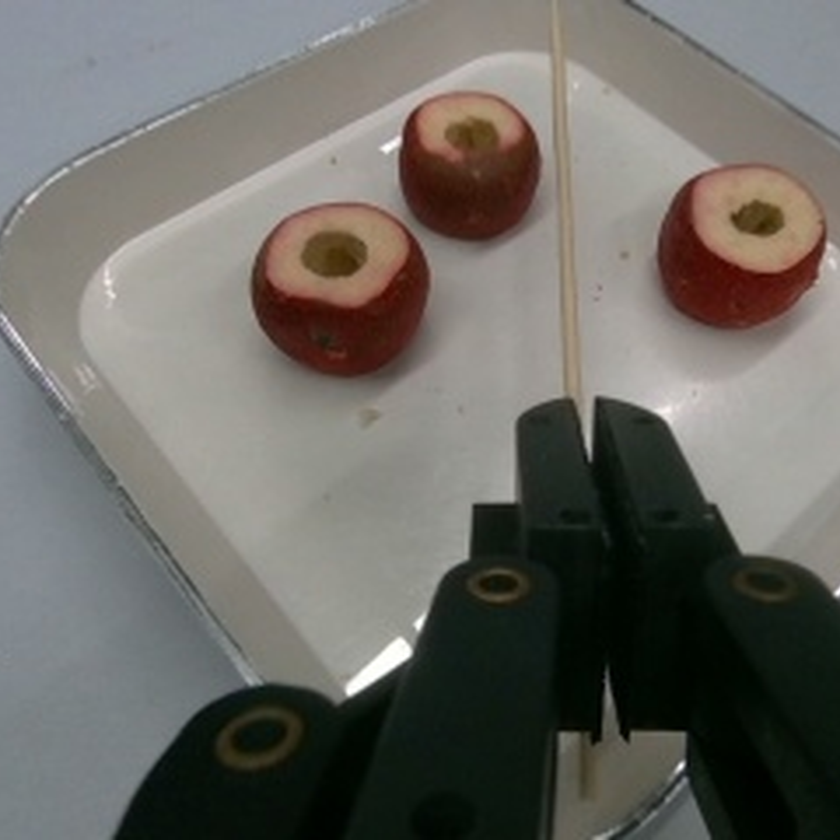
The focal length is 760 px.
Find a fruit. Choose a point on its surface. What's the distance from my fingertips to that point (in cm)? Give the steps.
Where the fingertips would meet: pixel (569, 470), depth: about 11.4 cm
Fruit: pixel (341, 274), depth: about 13.9 cm
Forward = object depth - fingertip depth = 13.9 - 11.4 = 2.5 cm
Right of the fingertips: about -3.9 cm
Down from the fingertips: about -3.4 cm
Straight-line distance = sqrt(forward^2 + right^2 + down^2) = sqrt(2.5^2 + (-3.9)^2 + (-3.4)^2) = 5.7 cm
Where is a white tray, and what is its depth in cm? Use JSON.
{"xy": [299, 481], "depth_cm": 13.2}
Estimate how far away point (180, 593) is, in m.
0.124
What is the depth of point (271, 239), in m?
0.132
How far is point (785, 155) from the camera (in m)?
0.165
